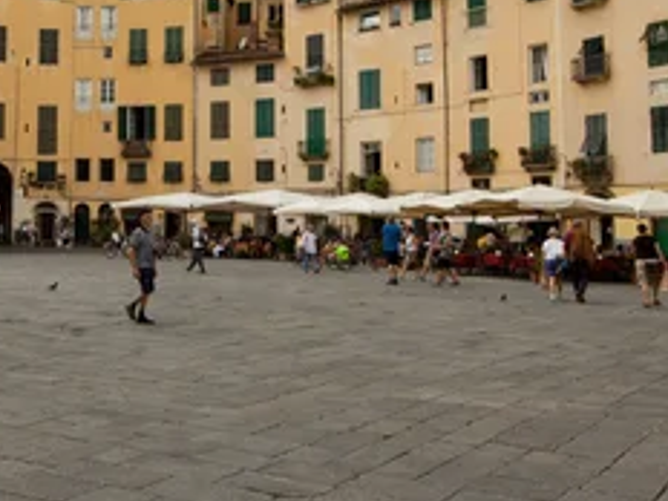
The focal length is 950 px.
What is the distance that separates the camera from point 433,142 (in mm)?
39743

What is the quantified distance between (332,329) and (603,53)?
870 inches

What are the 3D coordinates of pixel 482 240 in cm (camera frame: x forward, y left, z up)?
(3155, -444, 41)

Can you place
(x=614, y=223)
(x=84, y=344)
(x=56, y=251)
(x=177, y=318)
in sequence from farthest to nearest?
(x=56, y=251), (x=614, y=223), (x=177, y=318), (x=84, y=344)

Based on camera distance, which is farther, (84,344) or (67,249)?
(67,249)

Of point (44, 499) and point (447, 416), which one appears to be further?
point (447, 416)

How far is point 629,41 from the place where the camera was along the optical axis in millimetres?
32042

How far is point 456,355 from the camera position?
11560 mm

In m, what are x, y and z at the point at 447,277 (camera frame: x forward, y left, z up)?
(27.44, -2.93, -0.67)

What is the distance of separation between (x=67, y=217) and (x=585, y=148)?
2515 cm

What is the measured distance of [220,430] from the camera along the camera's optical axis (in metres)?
6.96

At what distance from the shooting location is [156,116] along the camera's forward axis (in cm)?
4643

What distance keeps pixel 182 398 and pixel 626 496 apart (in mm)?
3612

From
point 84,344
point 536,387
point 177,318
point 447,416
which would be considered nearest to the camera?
point 447,416

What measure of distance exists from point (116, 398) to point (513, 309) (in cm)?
1133

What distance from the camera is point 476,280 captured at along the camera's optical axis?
27.1 meters

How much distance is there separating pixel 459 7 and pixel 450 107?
3989 mm

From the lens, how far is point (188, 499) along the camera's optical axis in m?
5.24

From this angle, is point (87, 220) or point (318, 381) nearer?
point (318, 381)

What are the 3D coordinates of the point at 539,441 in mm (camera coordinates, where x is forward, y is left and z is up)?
(7189, -1350, -1290)

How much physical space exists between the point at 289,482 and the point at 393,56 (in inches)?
1447

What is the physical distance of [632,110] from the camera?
32017 mm

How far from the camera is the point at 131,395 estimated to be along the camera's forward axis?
8129mm
